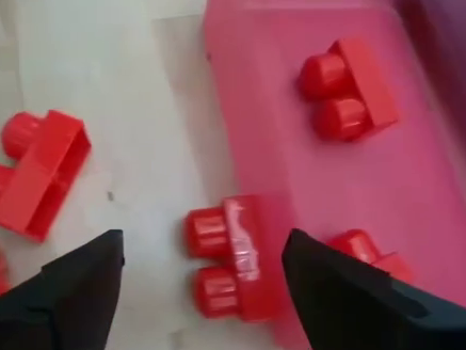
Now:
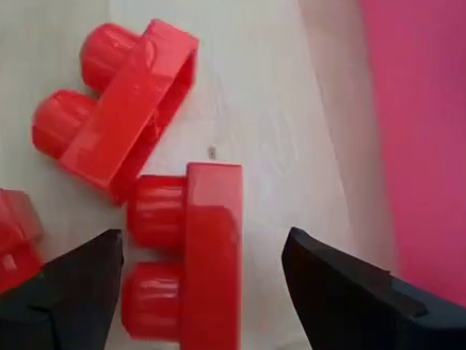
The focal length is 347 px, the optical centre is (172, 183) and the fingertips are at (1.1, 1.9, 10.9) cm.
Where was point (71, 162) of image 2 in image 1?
out of view
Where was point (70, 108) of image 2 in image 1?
out of view
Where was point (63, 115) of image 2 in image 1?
out of view
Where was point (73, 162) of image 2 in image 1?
[0, 215]
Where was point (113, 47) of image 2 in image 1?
[25, 129]
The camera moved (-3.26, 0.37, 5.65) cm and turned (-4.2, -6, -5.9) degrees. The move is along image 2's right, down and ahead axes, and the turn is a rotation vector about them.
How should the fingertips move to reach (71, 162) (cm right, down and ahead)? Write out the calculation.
Match in image 1: out of view, so can't triangulate
Estimated depth ≈ 10.9 cm
Right of the camera = (x − centre x) × depth / focal length = (71 − 172) × 10.9 / 347 = -3.2 cm
Down from the camera = (y − centre y) × depth / focal length = (162 − 183) × 10.9 / 347 = -0.7 cm
Offset = (right, down, depth) − fingertips = (-3.2, -0.7, 10.9) − (1.1, 1.9, 10.9) = (-4.3, -2.6, 0.0) cm
Would closing now pinch that exact spot? no
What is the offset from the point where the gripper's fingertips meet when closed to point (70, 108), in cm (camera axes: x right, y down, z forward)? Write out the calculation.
Match in image 1: out of view, so can't triangulate
Estimated depth ≈ 11.8 cm
Right of the camera = (x − centre x) × depth / focal length = (70 − 172) × 11.8 / 347 = -3.5 cm
Down from the camera = (y − centre y) × depth / focal length = (108 − 183) × 11.8 / 347 = -2.6 cm
Offset = (right, down, depth) − fingertips = (-3.5, -2.6, 11.8) − (1.1, 1.9, 10.9) = (-4.6, -4.5, 0.9) cm
Would closing now pinch that exact spot? no
